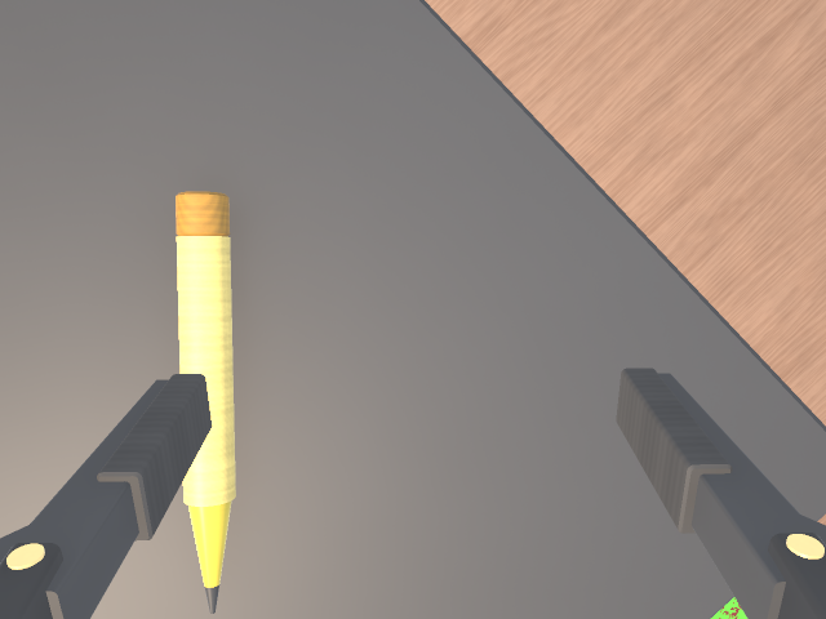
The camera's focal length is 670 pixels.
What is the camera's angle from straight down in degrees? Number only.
3

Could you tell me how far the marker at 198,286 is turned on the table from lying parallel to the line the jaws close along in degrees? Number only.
90

